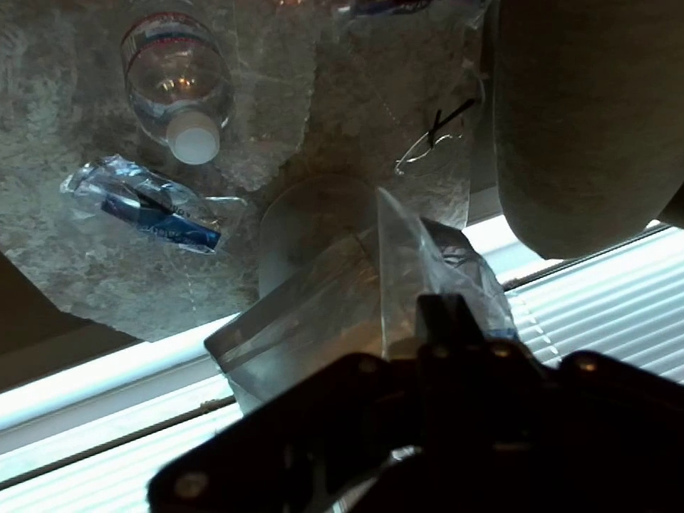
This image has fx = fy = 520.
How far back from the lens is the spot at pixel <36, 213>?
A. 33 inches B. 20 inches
B
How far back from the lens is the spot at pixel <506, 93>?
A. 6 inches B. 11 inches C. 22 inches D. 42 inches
C
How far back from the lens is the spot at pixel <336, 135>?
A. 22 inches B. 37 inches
A
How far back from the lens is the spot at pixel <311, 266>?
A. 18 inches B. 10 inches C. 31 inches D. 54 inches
A
